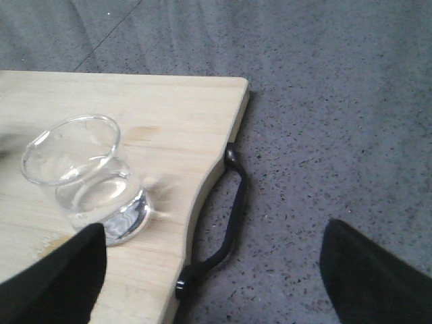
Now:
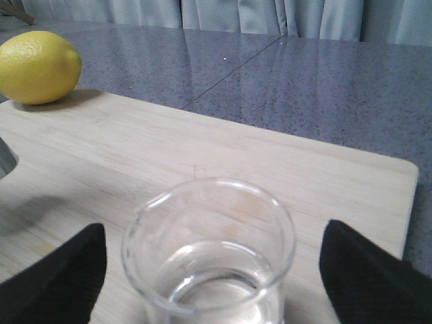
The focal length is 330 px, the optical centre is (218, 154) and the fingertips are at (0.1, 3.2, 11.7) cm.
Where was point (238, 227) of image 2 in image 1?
[124, 149]
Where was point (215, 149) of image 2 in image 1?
[103, 100]
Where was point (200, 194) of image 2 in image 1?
[71, 131]
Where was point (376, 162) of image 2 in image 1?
[220, 83]
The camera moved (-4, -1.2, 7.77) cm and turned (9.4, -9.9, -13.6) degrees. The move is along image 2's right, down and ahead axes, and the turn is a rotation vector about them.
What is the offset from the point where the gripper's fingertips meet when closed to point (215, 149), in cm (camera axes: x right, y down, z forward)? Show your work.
In image 1: (103, 100)
Lens distortion: small
With the camera's turn undone = (103, 100) rotated by (-9.4, 9.9, 13.6) degrees = (174, 138)
Shift in x = 174 - 215 = -41 px
Pixels from centre = 174 - 218 = -44 px
Depth = (focal length × move right - pixels from centre × move ahead) / shift = (330 × (-4) - (-44) × 7.77) / (-41) = (-1320 - (-341.88)) / (-41) = -978.12 / (-41) = 23.9 cm
Right of the camera = (x - centre x) × depth / focal length = (215 - 218) × 23.9 / 330 = -0.2 cm
Down from the camera = (y - centre y) × depth / focal length = (149 - 154) × 23.9 / 330 = -0.4 cm
Offset = (right, down, depth) - fingertips = (-0.2, -0.4, 23.9) - (0.1, 3.2, 11.7) = (-0.3, -3.6, 12.2) cm
If I closed now, would that point be between the fingertips? no
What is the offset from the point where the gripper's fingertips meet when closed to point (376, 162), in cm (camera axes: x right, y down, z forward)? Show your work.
In image 1: (220, 83)
Lens distortion: small
With the camera's turn undone = (220, 83) rotated by (-9.4, 9.9, 13.6) degrees = (287, 146)
Shift in x = 287 - 376 = -89 px
Pixels from centre = 287 - 218 = 69 px
Depth = (focal length × move right - pixels from centre × move ahead) / shift = (330 × (-4) - 69 × 7.77) / (-89) = (-1320 - 536.13) / (-89) = -1856.13 / (-89) = 20.9 cm
Right of the camera = (x - centre x) × depth / focal length = (376 - 218) × 20.9 / 330 = 10.0 cm
Down from the camera = (y - centre y) × depth / focal length = (162 - 154) × 20.9 / 330 = 0.5 cm
Offset = (right, down, depth) - fingertips = (10.0, 0.5, 20.9) - (0.1, 3.2, 11.7) = (9.9, -2.7, 9.2) cm
If I closed now, would that point be between the fingertips? no
